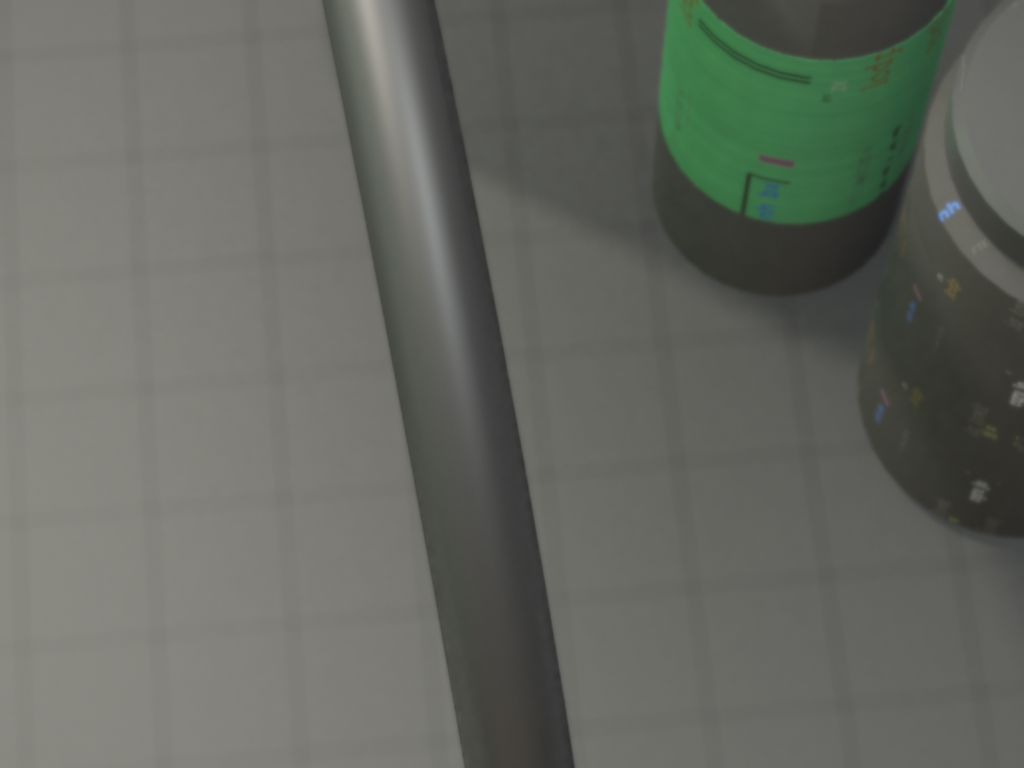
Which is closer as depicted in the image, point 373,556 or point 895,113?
point 895,113

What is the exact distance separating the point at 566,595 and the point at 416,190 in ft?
1.007

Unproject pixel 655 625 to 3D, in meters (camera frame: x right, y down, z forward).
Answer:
(0.033, 0.055, 0.659)

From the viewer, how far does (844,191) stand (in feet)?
2.108

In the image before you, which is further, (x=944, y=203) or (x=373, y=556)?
(x=373, y=556)

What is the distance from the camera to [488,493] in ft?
1.198

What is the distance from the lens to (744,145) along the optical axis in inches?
24.62

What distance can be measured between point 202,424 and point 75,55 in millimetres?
105

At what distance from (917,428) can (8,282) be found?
22.0 centimetres

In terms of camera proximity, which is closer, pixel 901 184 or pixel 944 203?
pixel 944 203

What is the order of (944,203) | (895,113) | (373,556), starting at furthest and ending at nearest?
(373,556)
(895,113)
(944,203)

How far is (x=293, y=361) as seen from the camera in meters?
0.684

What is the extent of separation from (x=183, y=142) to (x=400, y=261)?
0.351 meters

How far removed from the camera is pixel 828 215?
65.2cm

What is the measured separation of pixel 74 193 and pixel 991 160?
0.252 meters

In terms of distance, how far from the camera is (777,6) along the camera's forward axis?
569 millimetres

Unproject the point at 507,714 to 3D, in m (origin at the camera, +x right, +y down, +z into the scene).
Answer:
(-0.001, 0.042, 0.371)

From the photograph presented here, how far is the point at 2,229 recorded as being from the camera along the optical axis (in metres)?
0.697

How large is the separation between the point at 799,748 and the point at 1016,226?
0.519ft

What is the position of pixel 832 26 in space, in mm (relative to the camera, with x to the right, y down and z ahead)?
(63, -71, 572)

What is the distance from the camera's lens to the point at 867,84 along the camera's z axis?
0.597 metres

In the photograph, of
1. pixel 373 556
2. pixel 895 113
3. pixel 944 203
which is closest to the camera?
pixel 944 203

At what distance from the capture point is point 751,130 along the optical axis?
0.618m
